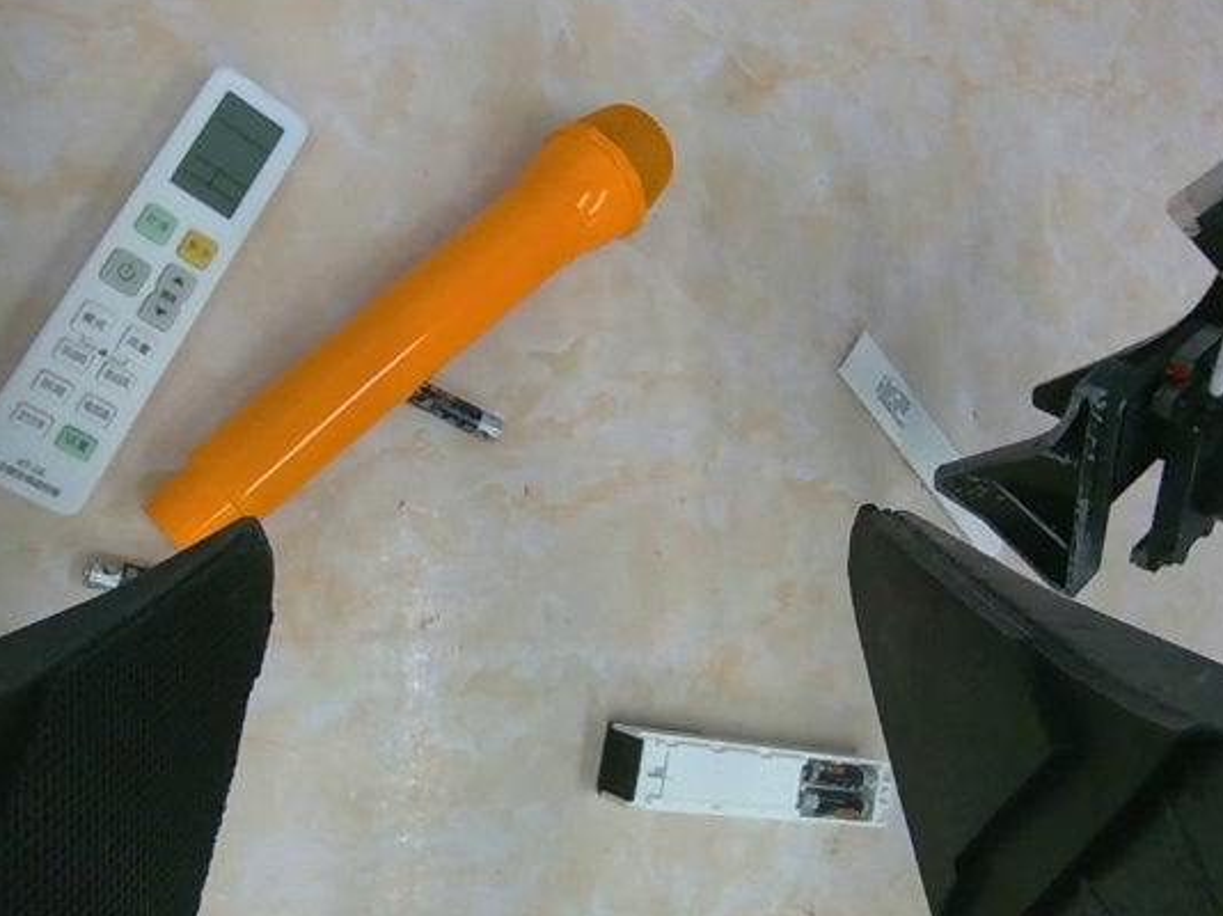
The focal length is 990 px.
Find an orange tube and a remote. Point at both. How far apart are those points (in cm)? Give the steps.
Orange tube: pixel (589, 188), depth ≈ 36.4 cm
Remote: pixel (49, 436), depth ≈ 28.5 cm
Offset across the image ≈ 18.1 cm
Depth offset = 36.4 − 28.5 = 7.9 cm
Total distance = √(offset across the image² + depth offset²) = √(18.1² + 7.9²) = 19.7 cm
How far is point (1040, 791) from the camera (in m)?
0.10
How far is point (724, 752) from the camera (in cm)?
40.3
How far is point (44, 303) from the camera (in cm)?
30.4
